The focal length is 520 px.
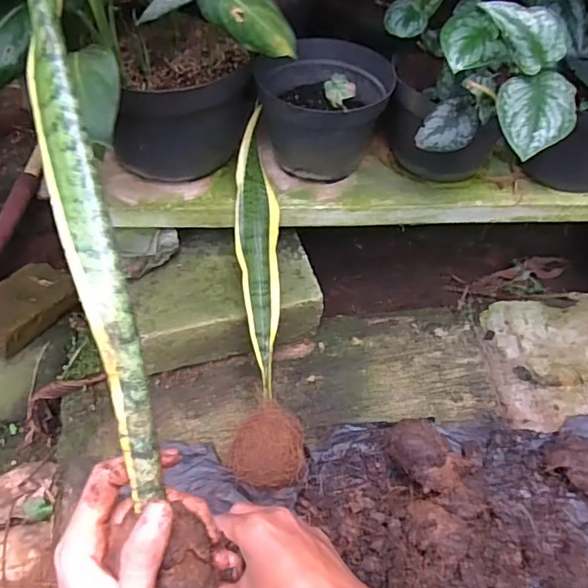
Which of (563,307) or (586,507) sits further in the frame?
(563,307)

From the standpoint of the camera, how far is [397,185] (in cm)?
71.4

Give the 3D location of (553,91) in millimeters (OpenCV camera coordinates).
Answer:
(242, -189, 489)

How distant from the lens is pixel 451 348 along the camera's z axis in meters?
0.73

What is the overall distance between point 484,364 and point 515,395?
0.06m

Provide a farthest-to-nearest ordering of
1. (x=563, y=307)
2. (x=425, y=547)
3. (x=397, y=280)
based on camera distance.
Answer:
(x=397, y=280) > (x=563, y=307) > (x=425, y=547)

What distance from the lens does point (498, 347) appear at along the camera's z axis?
746mm

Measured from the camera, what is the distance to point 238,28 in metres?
0.53

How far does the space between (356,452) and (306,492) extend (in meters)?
0.08

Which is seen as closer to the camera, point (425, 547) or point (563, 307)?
point (425, 547)

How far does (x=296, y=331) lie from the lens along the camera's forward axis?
2.293 feet

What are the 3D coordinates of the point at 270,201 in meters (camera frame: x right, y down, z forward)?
(-0.030, -0.120, 0.679)

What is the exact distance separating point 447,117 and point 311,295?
10.68 inches

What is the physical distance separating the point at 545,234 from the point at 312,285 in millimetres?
502

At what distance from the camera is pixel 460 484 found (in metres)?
0.56

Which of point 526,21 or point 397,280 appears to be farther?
point 397,280

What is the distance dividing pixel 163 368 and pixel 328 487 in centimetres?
25.4

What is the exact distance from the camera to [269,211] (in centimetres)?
67.2

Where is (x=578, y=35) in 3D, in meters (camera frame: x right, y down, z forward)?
(0.377, -0.342, 0.694)

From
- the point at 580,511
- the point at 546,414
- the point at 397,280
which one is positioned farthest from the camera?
the point at 397,280

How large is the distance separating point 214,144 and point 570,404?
22.67 inches

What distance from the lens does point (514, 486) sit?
2.002 ft

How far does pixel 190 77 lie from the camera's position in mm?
656
